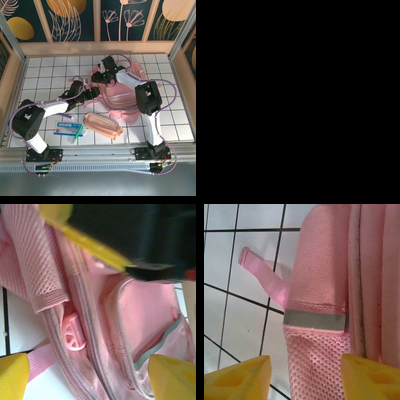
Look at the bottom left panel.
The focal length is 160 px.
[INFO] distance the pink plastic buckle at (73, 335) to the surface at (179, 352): 21.0 centimeters
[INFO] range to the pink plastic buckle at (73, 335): 14.1 centimeters
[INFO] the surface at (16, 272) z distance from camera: 14.8 centimeters
